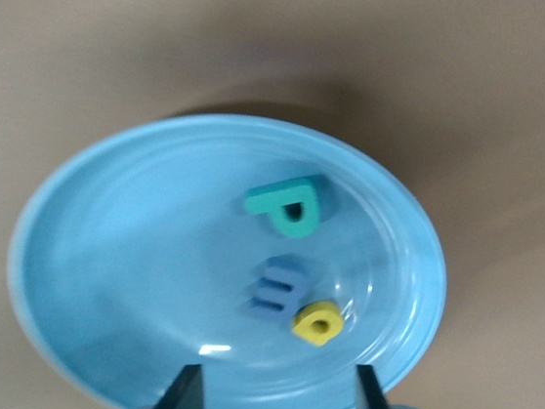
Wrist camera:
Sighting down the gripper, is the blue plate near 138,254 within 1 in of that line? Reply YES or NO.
NO

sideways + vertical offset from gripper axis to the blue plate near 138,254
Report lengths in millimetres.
To line the gripper up with the blue plate near 138,254 in its own frame, it should move 69 mm left and 53 mm up.

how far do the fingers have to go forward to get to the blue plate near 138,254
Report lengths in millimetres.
In the pointing direction, the distance still to close between the jaws and the blue plate near 138,254 is 21 mm.

